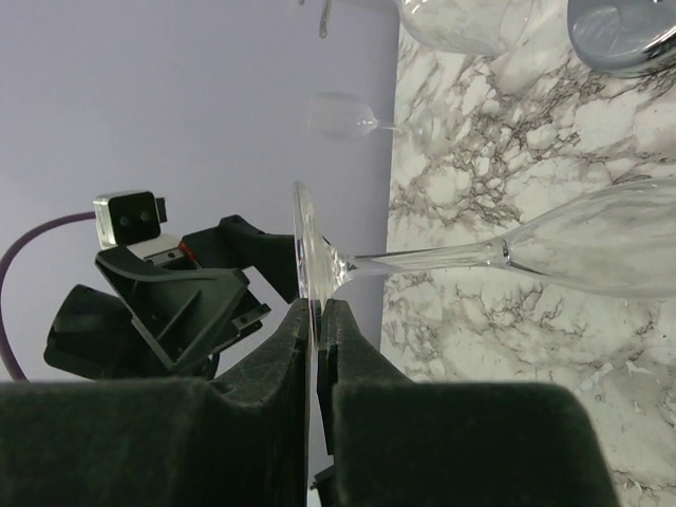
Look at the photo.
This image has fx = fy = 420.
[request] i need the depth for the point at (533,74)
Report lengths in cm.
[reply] 39.9 cm
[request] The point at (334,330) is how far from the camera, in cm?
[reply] 10.9 cm
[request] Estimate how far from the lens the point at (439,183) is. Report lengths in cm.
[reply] 57.0 cm
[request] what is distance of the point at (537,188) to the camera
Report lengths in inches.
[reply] 15.1 in
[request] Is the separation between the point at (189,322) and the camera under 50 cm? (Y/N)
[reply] Y
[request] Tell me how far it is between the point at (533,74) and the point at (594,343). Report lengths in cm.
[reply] 25.8 cm
